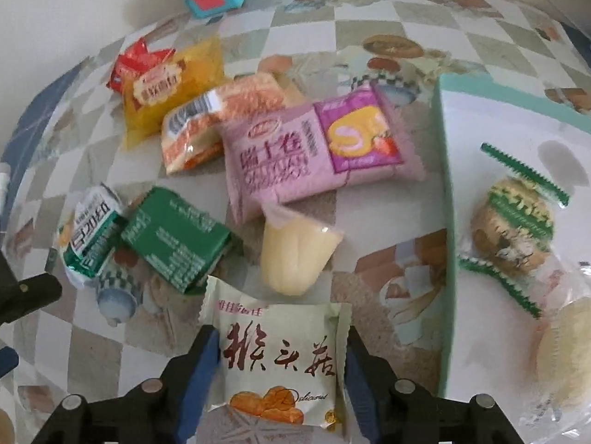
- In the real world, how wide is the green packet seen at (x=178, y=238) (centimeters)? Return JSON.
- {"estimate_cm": 4.0}
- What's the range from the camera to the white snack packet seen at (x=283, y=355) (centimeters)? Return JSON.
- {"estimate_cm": 11.1}
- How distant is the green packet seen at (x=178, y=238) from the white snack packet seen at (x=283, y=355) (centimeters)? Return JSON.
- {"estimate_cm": 8.4}
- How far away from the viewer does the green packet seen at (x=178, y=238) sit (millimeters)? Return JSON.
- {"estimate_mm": 148}
